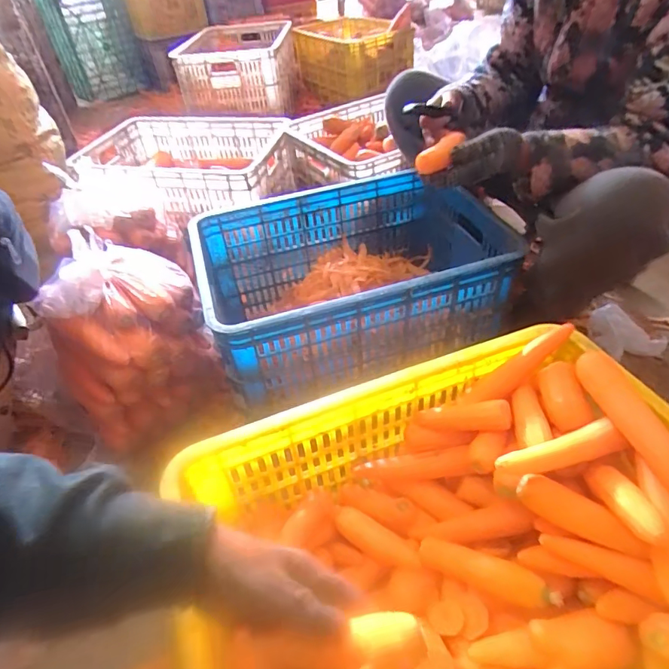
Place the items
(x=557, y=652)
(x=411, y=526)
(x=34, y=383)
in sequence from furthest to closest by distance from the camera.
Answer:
(x=34, y=383) → (x=411, y=526) → (x=557, y=652)

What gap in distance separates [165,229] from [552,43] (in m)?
0.82

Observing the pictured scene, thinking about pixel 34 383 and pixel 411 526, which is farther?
pixel 34 383

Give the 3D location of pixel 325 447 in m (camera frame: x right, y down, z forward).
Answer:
(-0.012, 0.142, 0.576)

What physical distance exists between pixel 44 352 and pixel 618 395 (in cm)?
95.8

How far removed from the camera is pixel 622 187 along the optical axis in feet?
1.92

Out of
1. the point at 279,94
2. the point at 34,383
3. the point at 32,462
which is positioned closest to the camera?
the point at 32,462

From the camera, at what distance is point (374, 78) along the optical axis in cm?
235.2

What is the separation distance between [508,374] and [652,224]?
285 mm

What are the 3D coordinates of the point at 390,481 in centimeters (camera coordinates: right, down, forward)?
(7.4, 19.3, 60.2)

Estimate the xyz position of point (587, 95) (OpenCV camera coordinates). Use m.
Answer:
(0.422, -0.400, 0.768)

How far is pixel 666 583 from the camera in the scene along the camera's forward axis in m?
0.41

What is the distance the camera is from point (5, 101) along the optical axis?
1.04 meters

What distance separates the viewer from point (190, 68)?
211.5 centimetres

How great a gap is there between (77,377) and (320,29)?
2455mm

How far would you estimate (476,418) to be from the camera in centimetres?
56.1

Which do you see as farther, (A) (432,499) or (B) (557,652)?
(A) (432,499)

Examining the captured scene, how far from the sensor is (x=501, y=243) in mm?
846

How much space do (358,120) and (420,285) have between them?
0.89 meters

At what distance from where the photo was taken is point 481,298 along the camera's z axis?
31.32 inches

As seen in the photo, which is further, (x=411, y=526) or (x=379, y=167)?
(x=379, y=167)

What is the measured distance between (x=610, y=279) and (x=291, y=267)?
62.7 cm

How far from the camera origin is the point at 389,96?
102.0 centimetres
